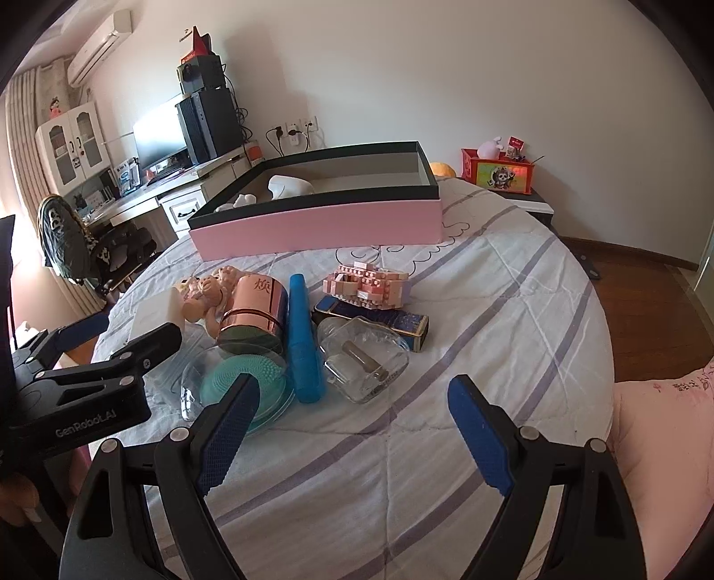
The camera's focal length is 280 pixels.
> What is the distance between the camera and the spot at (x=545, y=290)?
about 7.1 in
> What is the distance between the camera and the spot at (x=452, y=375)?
about 5.8 in
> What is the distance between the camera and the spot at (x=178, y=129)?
about 43.3 in
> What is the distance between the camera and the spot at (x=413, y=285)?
about 8.3 in
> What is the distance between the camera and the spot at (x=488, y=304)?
about 7.2 in
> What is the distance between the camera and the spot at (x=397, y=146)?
about 15.4 in
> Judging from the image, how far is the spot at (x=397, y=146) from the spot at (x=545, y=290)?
about 13.1 in
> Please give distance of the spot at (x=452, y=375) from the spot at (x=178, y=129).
about 69.6 in
